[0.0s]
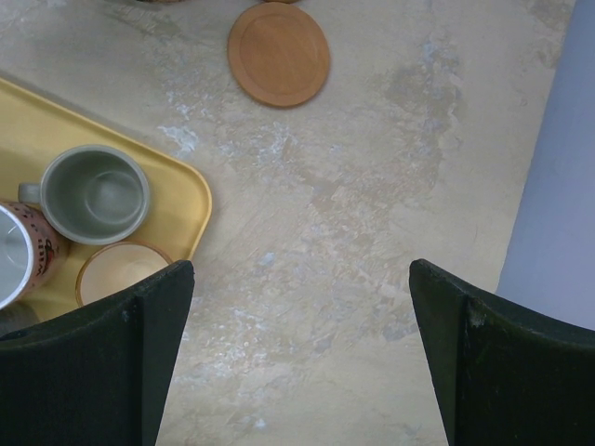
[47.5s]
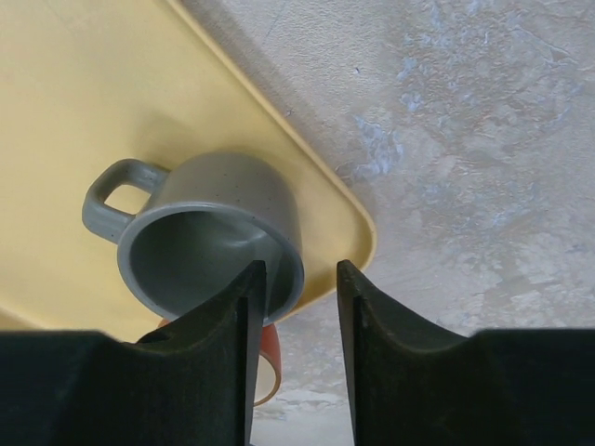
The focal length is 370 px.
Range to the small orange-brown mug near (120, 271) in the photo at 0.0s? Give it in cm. 24.5
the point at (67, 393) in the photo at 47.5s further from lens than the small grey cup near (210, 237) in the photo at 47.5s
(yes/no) no
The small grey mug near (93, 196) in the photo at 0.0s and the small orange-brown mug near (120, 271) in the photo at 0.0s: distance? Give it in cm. 7.4
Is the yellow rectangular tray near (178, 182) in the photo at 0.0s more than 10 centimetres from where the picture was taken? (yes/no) yes
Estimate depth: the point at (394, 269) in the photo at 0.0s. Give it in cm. 35.6
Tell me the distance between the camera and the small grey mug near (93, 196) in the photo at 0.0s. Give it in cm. 27.9
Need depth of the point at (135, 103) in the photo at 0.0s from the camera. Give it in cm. 29.4
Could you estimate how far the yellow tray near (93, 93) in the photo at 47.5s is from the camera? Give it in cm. 14.3
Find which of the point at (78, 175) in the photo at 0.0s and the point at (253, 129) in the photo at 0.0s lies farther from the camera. point at (253, 129) in the photo at 0.0s
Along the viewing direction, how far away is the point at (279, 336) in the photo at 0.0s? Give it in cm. 33.0
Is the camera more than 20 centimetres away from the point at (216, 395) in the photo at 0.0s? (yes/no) yes
